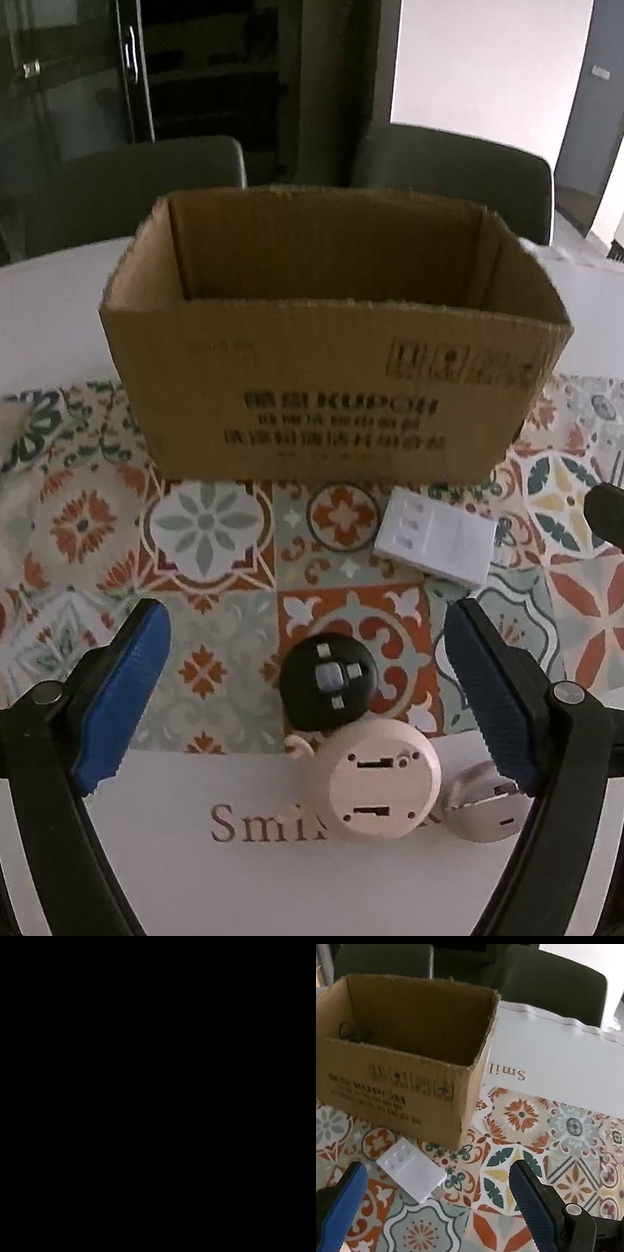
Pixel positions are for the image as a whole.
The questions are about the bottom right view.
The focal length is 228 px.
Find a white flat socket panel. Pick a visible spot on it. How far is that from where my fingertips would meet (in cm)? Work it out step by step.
Where the fingertips would meet: at (439, 1166), depth ≈ 12.9 cm
White flat socket panel: at (412, 1174), depth ≈ 25.6 cm
Ahead = object depth - fingertip depth = 25.6 - 12.9 = 12.7 cm
Right of the fingertips ≈ -3.1 cm
Down from the fingertips ≈ 4.7 cm
Total distance = sqrt(ahead^2 + right^2 + down^2) = sqrt(12.7^2 + (-3.1)^2 + 4.7^2) = 13.9 cm
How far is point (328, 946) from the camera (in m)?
1.320
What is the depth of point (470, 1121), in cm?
27.9
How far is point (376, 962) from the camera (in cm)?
58.7
